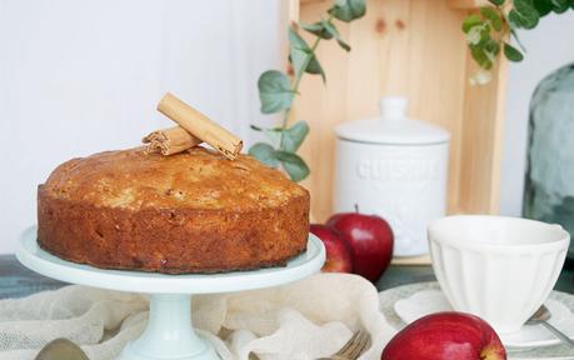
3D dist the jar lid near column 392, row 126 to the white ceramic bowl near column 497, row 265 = 0.31 metres
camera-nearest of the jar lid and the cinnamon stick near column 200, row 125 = The cinnamon stick
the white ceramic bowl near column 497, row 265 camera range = 1.15 metres
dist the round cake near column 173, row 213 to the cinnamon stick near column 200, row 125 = 0.10 metres
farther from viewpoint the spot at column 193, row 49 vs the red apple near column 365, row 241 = The spot at column 193, row 49
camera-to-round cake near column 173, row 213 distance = 1.01 metres
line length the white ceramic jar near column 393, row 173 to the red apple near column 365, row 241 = 0.10 metres
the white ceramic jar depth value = 1.42 metres
